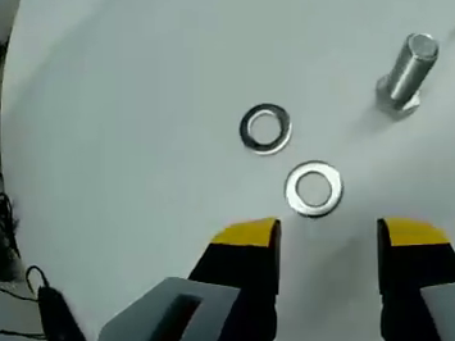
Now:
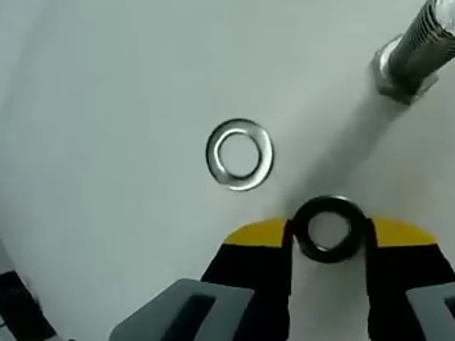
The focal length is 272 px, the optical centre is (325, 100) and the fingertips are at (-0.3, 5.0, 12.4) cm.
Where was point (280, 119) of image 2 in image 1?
[300, 111]
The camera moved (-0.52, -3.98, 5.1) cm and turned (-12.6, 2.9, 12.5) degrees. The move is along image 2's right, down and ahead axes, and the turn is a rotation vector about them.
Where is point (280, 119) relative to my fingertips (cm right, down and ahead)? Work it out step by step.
Match in image 1: (300, 111)
Lens distortion: small
With the camera's turn undone = (300, 111) rotated by (12.6, -2.9, -12.5) degrees = (282, 58)
Parallax in y = 58 - 119 = -61 px
Pixels from centre = 58 - 100 = -42 px
Depth = (focal length × move down - pixels from centre × move ahead) / parallax = (272 × (-3.98) - (-42) × 5.1) / (-61) = (-1082.56 - (-214.2)) / (-61) = -868.36 / (-61) = 14.2 cm
Right of the camera = (x - centre x) × depth / focal length = (280 - 325) × 14.2 / 272 = -2.3 cm
Down from the camera = (y - centre y) × depth / focal length = (119 - 100) × 14.2 / 272 = 1.0 cm
From the fingertips = (right, down, depth) - fingertips = (-2.3, 1.0, 14.2) - (-0.3, 5.0, 12.4) = (-2.0, -4.0, 1.8) cm
Between the fingers? no
